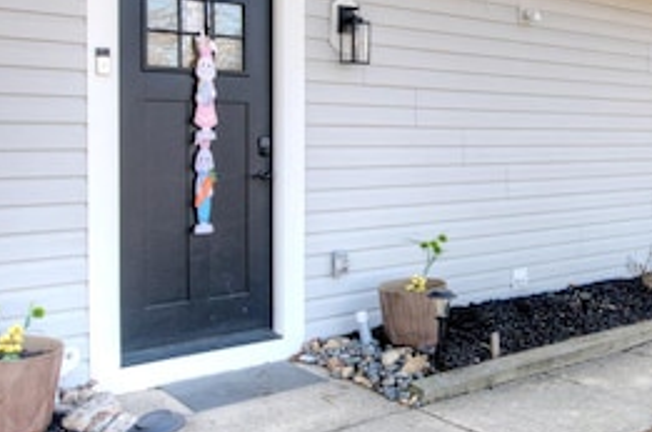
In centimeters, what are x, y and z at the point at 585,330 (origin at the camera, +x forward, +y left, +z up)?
(535, -176, -78)

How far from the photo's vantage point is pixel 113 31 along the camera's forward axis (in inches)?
164

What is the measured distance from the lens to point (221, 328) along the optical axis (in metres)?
4.77

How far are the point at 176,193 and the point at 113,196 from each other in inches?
14.7

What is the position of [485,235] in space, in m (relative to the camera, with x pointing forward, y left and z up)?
(5.77, -1.17, -0.14)

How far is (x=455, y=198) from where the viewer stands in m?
5.58

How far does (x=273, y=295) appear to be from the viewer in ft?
16.1

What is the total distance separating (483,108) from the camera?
567cm

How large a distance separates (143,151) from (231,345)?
3.92 ft

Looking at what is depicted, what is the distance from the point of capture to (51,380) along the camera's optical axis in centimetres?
367

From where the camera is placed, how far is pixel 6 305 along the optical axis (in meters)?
4.04

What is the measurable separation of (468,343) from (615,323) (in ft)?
4.36

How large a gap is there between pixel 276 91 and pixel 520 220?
2276 mm

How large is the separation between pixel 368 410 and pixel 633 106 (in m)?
4.04

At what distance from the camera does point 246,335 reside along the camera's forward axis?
4.84 metres

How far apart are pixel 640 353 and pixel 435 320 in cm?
155

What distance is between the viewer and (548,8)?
599 centimetres

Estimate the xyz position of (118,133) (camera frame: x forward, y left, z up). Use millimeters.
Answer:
(4267, 1021, 431)
